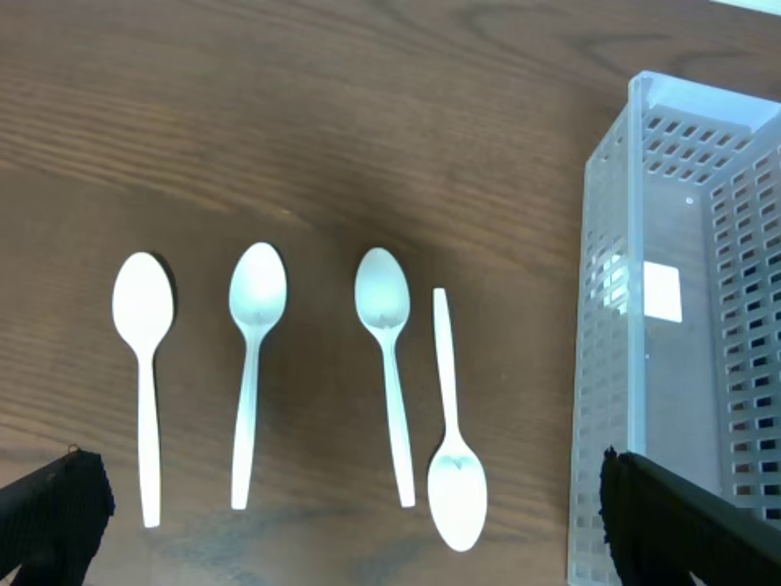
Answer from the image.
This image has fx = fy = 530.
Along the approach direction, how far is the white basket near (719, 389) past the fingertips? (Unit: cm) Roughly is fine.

23

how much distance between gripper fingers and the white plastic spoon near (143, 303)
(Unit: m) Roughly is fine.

0.28

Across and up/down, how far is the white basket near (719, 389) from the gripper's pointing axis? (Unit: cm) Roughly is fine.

26 right / 15 down

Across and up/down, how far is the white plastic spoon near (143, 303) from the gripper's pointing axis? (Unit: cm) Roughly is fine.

13 left / 8 down

